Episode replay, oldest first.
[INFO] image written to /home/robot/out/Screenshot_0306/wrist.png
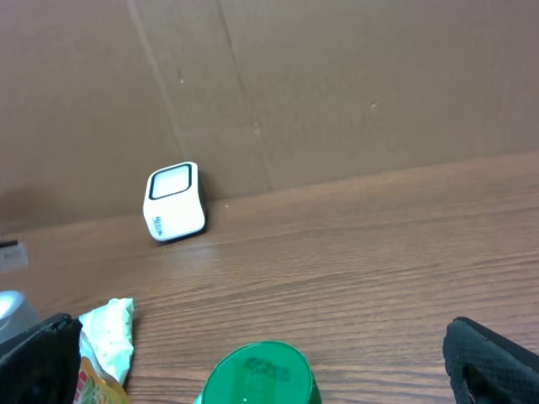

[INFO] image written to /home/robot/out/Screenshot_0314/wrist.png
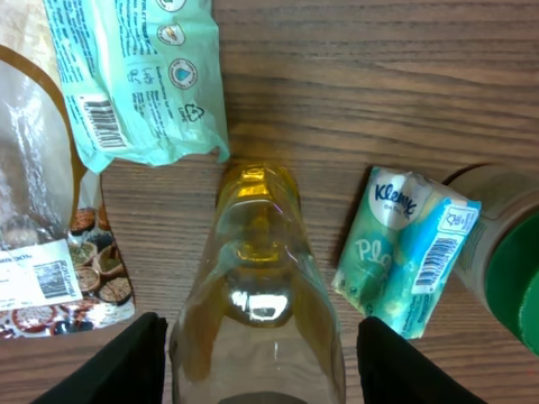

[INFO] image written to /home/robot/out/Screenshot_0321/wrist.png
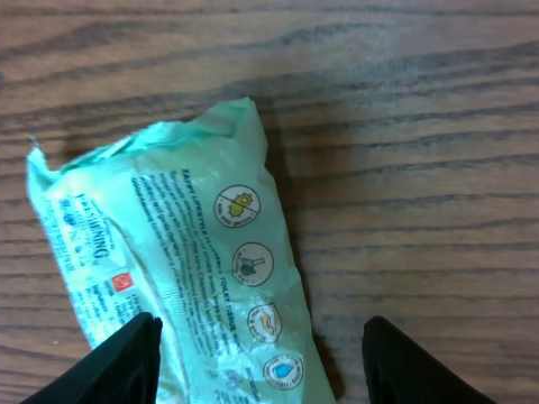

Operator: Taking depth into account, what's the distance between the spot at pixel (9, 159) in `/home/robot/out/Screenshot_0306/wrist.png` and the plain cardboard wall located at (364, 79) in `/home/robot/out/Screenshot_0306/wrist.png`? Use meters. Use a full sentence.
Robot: The plain cardboard wall located at (364, 79) in `/home/robot/out/Screenshot_0306/wrist.png` lies at a distance from the spot at pixel (9, 159) in `/home/robot/out/Screenshot_0306/wrist.png` of about 0.730 m.
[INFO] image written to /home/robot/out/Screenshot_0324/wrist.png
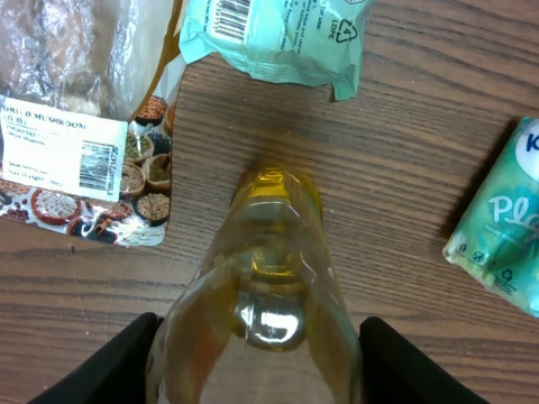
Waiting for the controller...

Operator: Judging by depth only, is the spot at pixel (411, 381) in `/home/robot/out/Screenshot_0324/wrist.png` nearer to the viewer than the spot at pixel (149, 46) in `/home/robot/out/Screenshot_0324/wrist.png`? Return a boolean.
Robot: true
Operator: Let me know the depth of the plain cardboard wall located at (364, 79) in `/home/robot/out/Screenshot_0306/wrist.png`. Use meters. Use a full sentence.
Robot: The camera is separated from the plain cardboard wall located at (364, 79) in `/home/robot/out/Screenshot_0306/wrist.png` by 0.546 m.
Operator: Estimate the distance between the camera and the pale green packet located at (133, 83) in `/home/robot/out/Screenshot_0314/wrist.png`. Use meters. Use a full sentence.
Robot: The picture puts the pale green packet located at (133, 83) in `/home/robot/out/Screenshot_0314/wrist.png` at a depth of 0.159 m.
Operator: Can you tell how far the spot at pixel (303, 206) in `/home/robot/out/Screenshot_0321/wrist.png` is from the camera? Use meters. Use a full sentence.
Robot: In camera coordinates, the spot at pixel (303, 206) in `/home/robot/out/Screenshot_0321/wrist.png` has a depth of 0.125 m.
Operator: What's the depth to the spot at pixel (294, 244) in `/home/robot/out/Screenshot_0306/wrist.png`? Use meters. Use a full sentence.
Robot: Measured from the camera, the spot at pixel (294, 244) in `/home/robot/out/Screenshot_0306/wrist.png` is 0.481 m away.
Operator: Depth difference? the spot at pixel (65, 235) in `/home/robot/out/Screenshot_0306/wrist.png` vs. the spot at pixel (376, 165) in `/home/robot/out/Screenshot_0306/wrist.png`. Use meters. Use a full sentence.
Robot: The range offset of the spot at pixel (65, 235) in `/home/robot/out/Screenshot_0306/wrist.png` beyond the spot at pixel (376, 165) in `/home/robot/out/Screenshot_0306/wrist.png` is 0.127 m.
